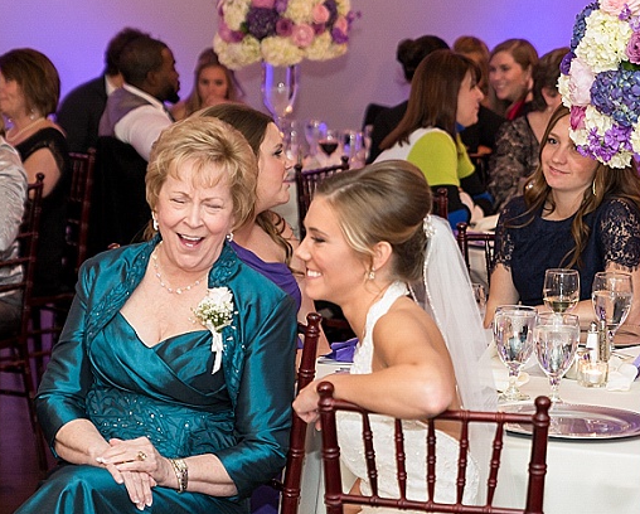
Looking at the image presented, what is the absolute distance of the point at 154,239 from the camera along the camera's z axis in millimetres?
3103

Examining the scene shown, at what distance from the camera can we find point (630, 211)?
12.9ft

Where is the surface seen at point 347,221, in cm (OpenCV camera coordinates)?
(5, -7, 260)

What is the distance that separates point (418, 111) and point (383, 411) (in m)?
3.77

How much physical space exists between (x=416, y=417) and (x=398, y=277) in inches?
19.1

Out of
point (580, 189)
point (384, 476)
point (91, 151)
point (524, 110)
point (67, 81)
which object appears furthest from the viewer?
point (67, 81)

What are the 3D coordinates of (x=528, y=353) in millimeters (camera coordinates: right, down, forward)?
(413, 191, 2738)

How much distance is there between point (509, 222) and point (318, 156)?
12.9ft

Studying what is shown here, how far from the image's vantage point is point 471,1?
10036mm

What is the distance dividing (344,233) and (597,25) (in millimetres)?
786

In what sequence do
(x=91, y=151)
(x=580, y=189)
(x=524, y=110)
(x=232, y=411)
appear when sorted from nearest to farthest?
1. (x=232, y=411)
2. (x=580, y=189)
3. (x=91, y=151)
4. (x=524, y=110)

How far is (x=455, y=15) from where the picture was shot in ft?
32.9

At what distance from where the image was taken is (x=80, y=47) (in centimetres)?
956

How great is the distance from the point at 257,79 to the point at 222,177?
7.06 m

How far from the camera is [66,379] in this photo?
297cm

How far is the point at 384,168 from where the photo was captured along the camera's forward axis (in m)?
2.62

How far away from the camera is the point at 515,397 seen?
281cm

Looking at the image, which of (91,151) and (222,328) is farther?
(91,151)

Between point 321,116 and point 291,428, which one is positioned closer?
point 291,428

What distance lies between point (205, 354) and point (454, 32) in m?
7.42

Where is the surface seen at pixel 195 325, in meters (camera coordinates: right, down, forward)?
(-0.26, 0.15, 2.96)

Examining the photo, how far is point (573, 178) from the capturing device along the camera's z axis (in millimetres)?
3993

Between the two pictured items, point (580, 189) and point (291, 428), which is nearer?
point (291, 428)
